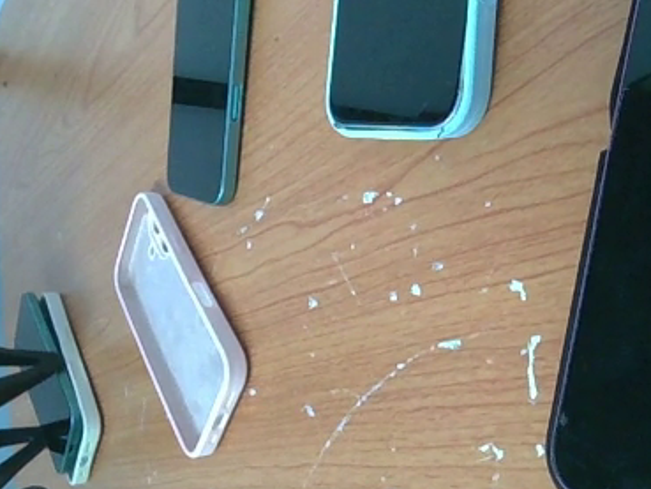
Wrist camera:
1. how far the point at (207, 115) from the point at (97, 154)
In mm, please. A rough figure will do. Leave out the unit.
191
2. how far the point at (468, 0) from the point at (593, 311)
In mm, please. A rough figure will do. Leave out the unit.
102
3. how far the point at (584, 200) from the point at (177, 406)
In mm, please. A rough figure will do. Leave out the unit.
270
4. Which is nearest the camera out of the point at (97, 154) and the point at (584, 200)?
point at (584, 200)
5. which is deeper the point at (468, 0) or the point at (207, 115)
point at (207, 115)
